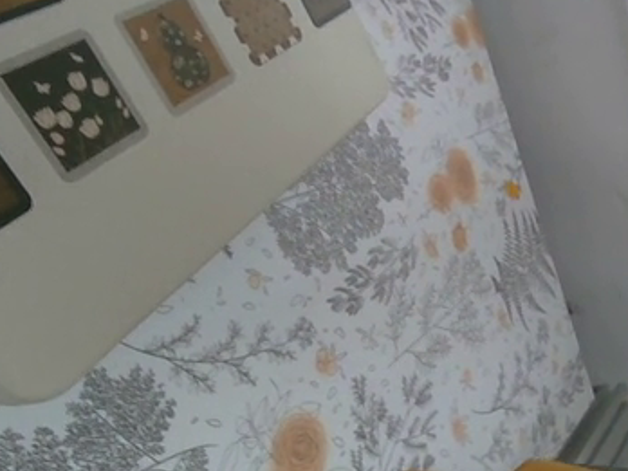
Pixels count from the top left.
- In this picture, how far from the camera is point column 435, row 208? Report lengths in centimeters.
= 53.2
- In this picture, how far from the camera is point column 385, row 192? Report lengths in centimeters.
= 48.8
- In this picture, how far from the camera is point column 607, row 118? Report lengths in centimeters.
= 68.8
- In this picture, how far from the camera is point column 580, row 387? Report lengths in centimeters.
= 65.5
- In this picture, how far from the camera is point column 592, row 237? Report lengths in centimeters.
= 72.5
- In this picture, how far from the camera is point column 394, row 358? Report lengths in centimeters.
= 45.6
